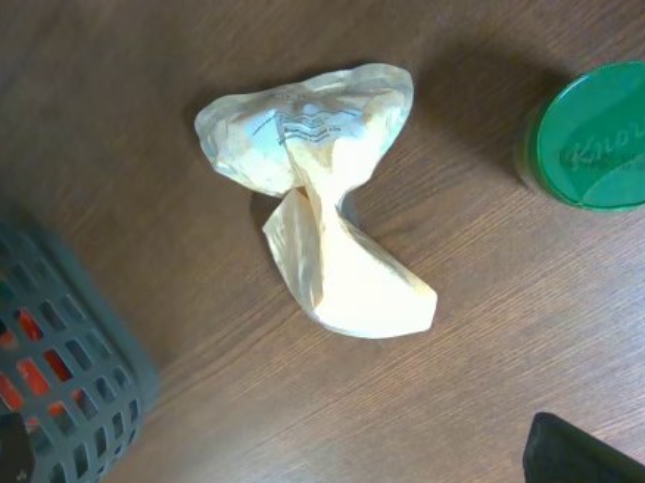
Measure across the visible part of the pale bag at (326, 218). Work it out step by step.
Real size ≈ 16.7 cm
Edges: (299, 83), (349, 334)
Size in the image = sqrt((349 - 299)^2 + (334 - 83)^2) = 256 px
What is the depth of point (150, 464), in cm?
45.3
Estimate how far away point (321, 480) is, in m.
0.397
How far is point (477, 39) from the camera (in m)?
0.296
